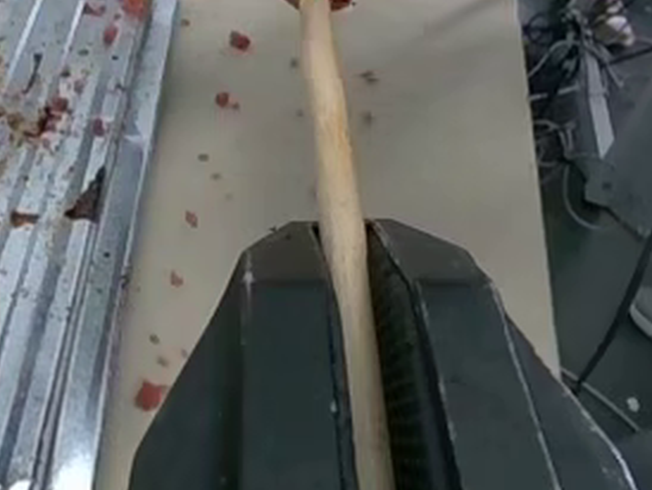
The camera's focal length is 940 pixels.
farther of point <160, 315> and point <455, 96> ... Point <455, 96>
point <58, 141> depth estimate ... 9 inches
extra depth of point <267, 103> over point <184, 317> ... 3 inches
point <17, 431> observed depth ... 7 inches
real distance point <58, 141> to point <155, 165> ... 1 inch
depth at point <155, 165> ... 10 inches
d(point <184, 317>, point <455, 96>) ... 6 inches
